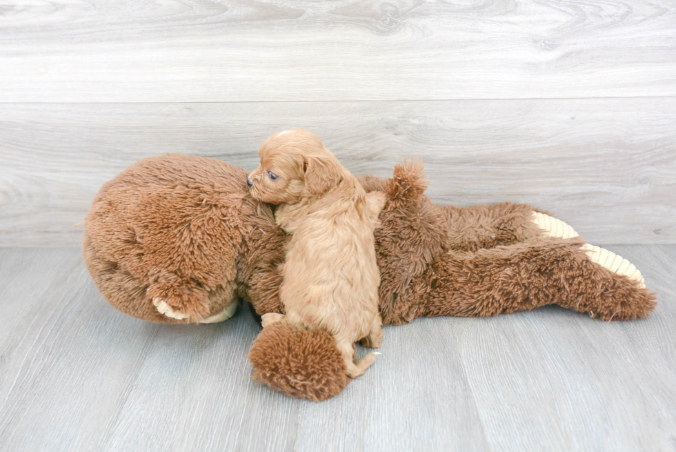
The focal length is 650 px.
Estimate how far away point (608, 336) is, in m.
0.645
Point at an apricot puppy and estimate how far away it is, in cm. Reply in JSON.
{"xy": [323, 243], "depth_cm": 58.3}
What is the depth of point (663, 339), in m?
0.640
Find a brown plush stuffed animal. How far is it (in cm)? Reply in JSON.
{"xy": [418, 254], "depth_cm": 66.7}
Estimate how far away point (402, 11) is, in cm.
68.5
